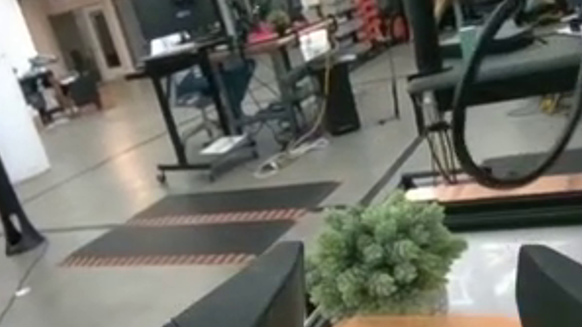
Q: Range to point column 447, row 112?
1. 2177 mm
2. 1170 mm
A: 2
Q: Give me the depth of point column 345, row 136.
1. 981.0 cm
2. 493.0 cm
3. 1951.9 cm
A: 2
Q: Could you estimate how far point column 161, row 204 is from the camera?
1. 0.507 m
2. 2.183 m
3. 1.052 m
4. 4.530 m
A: 4
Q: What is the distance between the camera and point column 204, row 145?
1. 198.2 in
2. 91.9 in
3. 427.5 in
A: 1
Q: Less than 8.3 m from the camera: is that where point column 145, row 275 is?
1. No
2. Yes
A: 2
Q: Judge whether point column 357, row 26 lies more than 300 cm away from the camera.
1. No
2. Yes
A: 2
